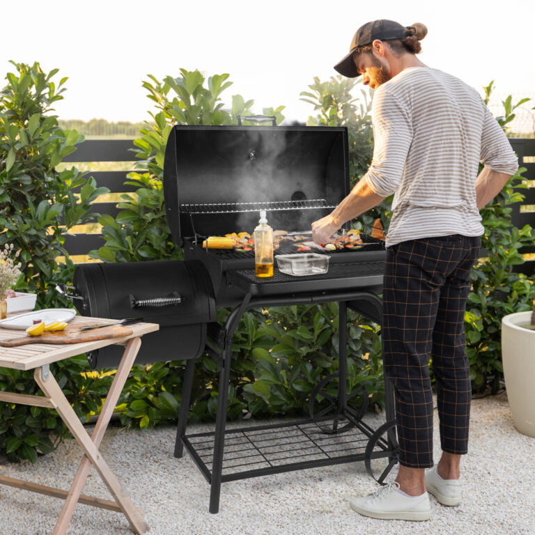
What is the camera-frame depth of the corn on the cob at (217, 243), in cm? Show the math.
Edges: (202, 242), (236, 243)
True size across the line of sight ≈ 13.0 cm
Size in pixels = √((236 − 202)² + (243 − 242)²) = 34 px
Focal length ≈ 620 px
Distance from the camera = focal length × true size / size in pixels = 620 × 13.0 / 34 = 237.1 cm
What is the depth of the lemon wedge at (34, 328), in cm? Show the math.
Edges: (26, 332), (45, 325)
True size across the line of sight ≈ 6.0 cm
Size in pixels = √((45 − 26)² + (332 − 325)²) = 20 px
Distance from the camera = focal length × true size / size in pixels = 620 × 6.0 / 20 = 186.0 cm
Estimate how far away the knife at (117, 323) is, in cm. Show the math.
Edges: (80, 330), (143, 319)
True size across the line of sight ≈ 20.4 cm
Size in pixels = √((143 − 80)² + (330 − 319)²) = 64 px
Distance from the camera = focal length × true size / size in pixels = 620 × 20.4 / 64 = 197.6 cm
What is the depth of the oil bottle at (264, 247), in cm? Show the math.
Edges: (262, 210), (264, 277)
True size across the line of sight ≈ 23.5 cm
Size in pixels = √((264 − 262)² + (277 − 210)²) = 67 px
Distance from the camera = focal length × true size / size in pixels = 620 × 23.5 / 67 = 217.5 cm
